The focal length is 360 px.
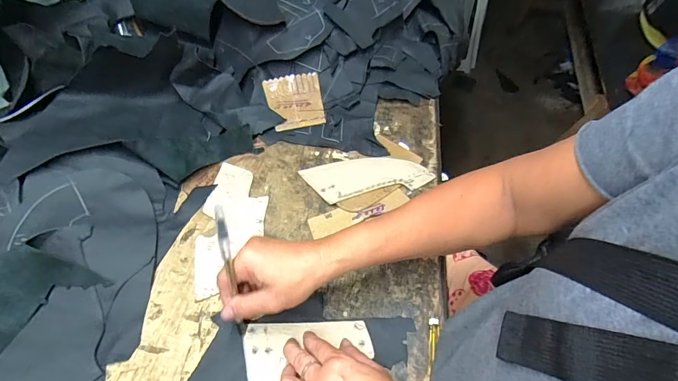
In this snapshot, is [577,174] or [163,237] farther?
[163,237]

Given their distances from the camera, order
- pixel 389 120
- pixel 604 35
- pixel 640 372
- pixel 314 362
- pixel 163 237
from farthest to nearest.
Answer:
pixel 604 35, pixel 389 120, pixel 163 237, pixel 314 362, pixel 640 372

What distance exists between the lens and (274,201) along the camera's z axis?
480mm

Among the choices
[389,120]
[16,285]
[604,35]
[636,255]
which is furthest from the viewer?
[604,35]

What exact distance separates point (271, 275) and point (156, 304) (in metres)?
0.167

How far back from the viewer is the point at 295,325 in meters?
0.381

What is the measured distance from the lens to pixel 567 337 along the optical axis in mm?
212

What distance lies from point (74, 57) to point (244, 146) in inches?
9.83

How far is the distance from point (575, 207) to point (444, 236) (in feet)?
0.352

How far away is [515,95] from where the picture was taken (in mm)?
1764

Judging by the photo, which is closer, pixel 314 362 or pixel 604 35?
pixel 314 362

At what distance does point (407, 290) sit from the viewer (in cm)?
40.6

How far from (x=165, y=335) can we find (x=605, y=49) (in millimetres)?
1444

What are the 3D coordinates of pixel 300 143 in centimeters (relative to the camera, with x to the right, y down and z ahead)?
(-5.6, -6.9, 53.9)

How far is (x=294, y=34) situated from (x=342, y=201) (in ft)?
0.937

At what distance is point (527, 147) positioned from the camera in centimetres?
161.6

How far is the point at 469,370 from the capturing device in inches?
10.94

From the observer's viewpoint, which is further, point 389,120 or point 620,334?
point 389,120

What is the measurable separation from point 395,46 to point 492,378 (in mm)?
529

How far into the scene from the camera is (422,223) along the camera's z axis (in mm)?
342

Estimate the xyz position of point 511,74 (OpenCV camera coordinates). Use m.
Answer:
(0.872, -0.584, 1.838)

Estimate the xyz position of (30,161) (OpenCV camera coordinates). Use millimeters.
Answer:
(-358, -34, 422)

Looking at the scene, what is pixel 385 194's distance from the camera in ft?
1.582
